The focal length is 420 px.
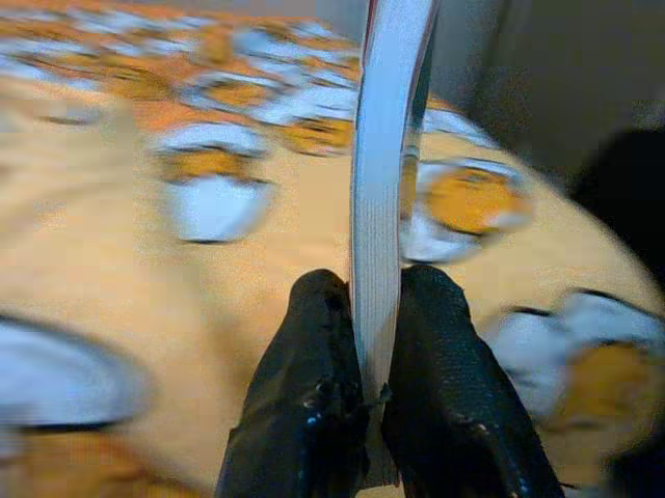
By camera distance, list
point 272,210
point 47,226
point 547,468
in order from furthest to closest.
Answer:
point 272,210 → point 47,226 → point 547,468

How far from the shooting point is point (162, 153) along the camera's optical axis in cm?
48.3

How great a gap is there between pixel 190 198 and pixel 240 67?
50.2 centimetres

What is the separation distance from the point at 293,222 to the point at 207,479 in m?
0.228

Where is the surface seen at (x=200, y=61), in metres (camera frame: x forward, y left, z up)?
(0.806, 0.254, 0.359)

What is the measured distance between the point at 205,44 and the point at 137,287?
0.823m

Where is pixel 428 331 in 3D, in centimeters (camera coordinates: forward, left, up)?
(6.4, -1.4, -1.2)

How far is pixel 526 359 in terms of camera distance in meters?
0.368

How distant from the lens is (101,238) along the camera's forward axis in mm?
305

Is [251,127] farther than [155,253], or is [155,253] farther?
[251,127]

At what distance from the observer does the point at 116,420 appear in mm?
245

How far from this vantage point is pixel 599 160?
897 millimetres

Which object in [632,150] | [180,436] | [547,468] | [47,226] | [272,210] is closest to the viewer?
[547,468]

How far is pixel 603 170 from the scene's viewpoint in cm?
88.7

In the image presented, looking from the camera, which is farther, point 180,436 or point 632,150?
point 632,150

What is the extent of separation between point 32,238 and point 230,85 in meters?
0.513

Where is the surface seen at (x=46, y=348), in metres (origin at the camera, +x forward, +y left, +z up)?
(0.257, 0.174, -0.060)

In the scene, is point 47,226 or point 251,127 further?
point 251,127

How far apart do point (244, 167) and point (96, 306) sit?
0.821 feet

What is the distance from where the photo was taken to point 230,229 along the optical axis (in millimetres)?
390

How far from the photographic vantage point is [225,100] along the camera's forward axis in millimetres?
656

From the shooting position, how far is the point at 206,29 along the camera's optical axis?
1.044 m
